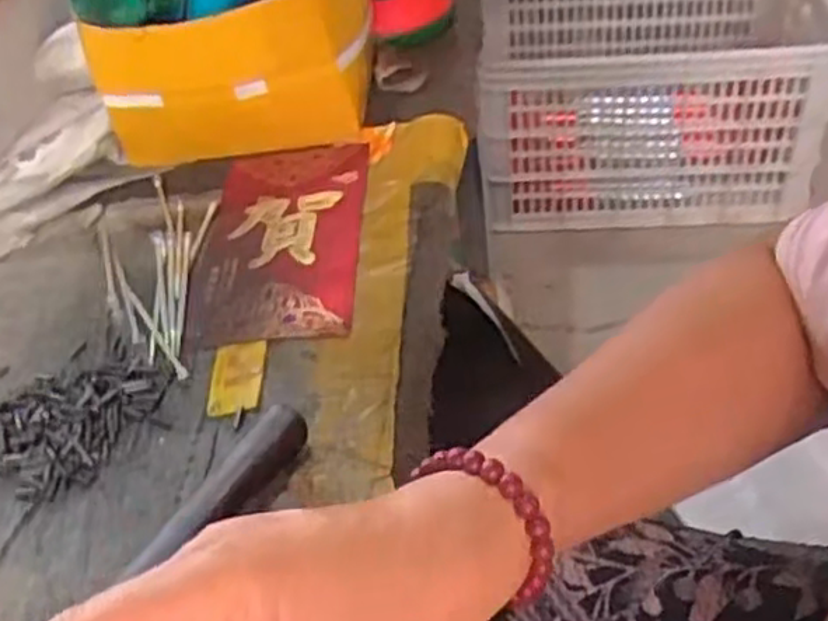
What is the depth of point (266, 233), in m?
0.49
